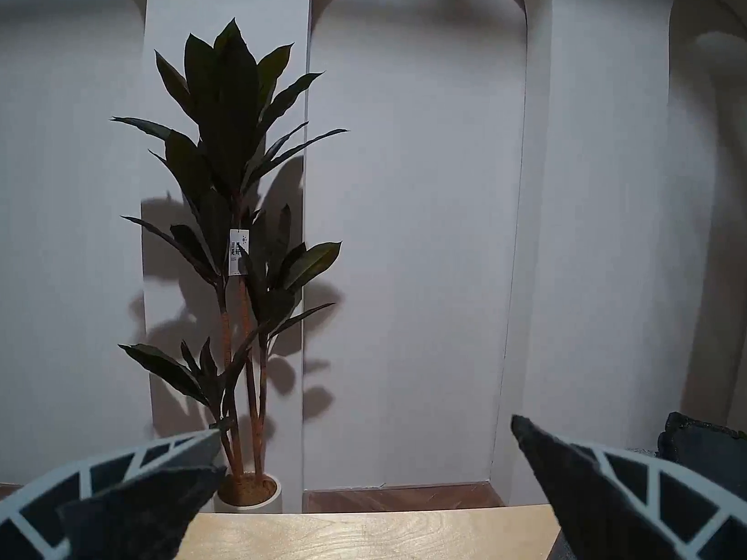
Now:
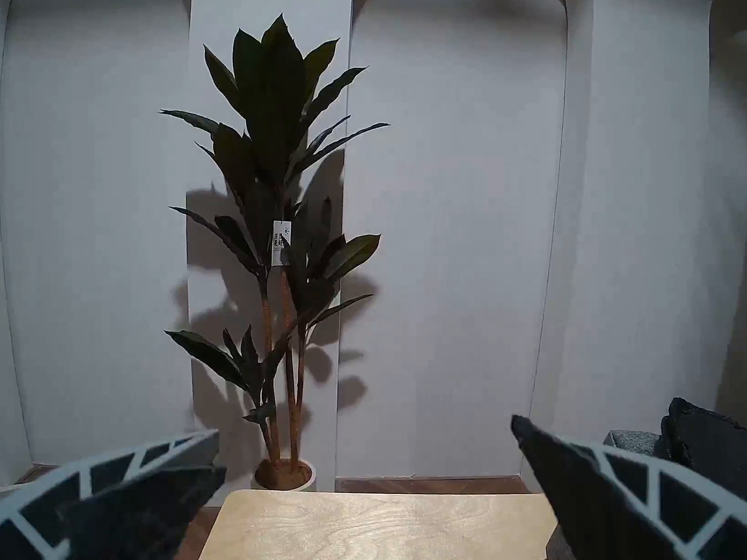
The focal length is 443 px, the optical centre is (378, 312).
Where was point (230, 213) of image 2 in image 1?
[186, 222]
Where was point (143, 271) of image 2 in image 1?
[98, 283]
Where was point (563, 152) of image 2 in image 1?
[524, 158]
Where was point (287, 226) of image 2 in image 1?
[244, 234]
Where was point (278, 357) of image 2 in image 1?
[238, 369]
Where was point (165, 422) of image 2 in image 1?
[125, 439]
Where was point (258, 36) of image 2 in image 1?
[210, 41]
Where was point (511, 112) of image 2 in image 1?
[472, 119]
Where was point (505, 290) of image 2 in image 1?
[469, 296]
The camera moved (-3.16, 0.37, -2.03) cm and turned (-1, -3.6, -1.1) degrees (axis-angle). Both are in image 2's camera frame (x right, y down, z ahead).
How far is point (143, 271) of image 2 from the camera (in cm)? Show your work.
Same point in image 1: (98, 283)
Lens distortion: too large to triangulate
Estimated depth ≈ 156.4 cm
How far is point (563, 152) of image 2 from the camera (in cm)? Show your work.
Same point in image 1: (524, 158)
Lens distortion: small
With the camera's turn undone = (524, 158) rotated by (1, 3.6, 1.1) degrees = (560, 149)
Shift in x = 560 − 563 = -3 px, too small to triangulate
Estimated depth ≈ 156.3 cm
